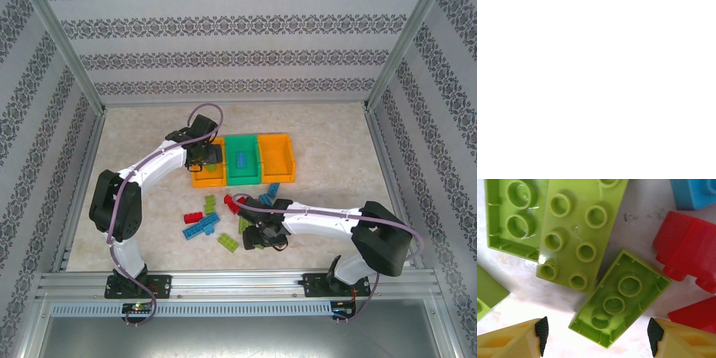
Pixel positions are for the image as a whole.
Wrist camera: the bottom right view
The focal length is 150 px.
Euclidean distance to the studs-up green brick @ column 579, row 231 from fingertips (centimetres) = 6.0
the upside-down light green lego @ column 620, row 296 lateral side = right
